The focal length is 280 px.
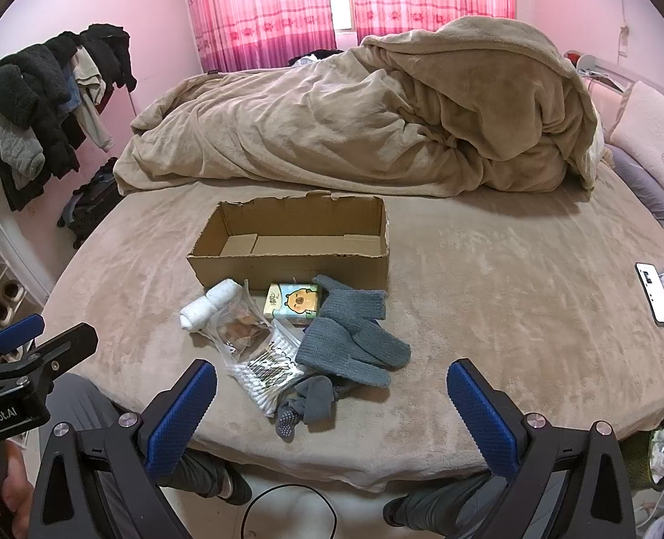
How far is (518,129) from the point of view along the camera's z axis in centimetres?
36.1

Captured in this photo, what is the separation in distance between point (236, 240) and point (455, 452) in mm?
425

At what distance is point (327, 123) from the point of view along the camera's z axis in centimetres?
47.1

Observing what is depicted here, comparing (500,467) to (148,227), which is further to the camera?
(148,227)

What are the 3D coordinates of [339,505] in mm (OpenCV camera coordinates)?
(21, 599, 526)

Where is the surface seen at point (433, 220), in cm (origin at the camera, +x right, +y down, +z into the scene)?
(17.3, -8.5, 45.7)

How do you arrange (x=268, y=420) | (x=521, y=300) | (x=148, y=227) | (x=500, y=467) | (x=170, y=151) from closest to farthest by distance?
(x=500, y=467) < (x=268, y=420) < (x=521, y=300) < (x=148, y=227) < (x=170, y=151)

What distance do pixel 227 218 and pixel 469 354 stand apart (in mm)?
401

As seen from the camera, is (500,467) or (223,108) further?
(223,108)

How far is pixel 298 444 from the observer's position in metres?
0.25

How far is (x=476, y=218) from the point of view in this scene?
0.46 m

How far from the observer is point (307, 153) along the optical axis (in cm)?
50.1

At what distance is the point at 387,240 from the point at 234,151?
1.376 ft

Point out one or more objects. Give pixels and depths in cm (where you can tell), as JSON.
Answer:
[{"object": "cartoon animal", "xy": [295, 302], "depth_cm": 32.4}, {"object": "phone", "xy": [655, 300]}, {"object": "crumpled tan duvet", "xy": [359, 126], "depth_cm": 44.7}, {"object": "rolled white sock", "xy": [210, 302], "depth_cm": 31.6}]

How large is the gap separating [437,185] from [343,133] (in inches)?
8.16

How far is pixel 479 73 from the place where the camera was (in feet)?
1.01

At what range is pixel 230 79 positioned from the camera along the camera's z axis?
72.3cm

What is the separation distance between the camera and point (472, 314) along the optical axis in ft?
1.05
